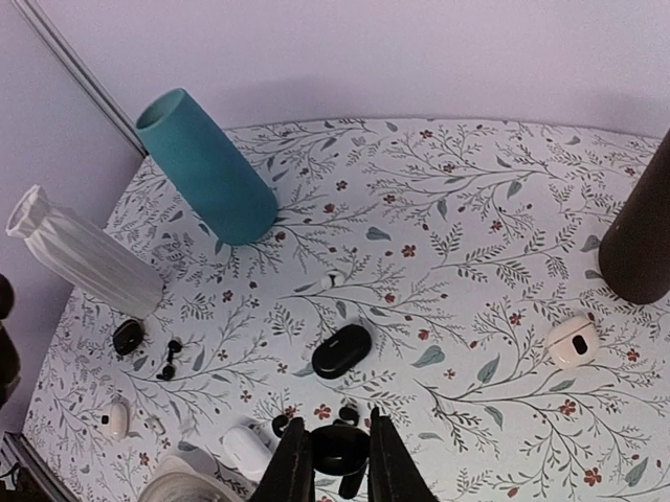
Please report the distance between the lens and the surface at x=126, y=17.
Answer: approx. 17.4 in
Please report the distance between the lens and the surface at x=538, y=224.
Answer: approx. 14.4 in
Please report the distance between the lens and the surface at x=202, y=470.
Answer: approx. 13.2 in
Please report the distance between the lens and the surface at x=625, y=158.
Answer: approx. 14.4 in
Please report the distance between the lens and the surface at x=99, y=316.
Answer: approx. 20.0 in
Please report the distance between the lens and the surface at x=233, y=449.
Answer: approx. 12.5 in
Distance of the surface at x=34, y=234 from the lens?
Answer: approx. 11.9 in
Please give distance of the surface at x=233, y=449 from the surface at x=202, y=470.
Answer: approx. 2.7 in
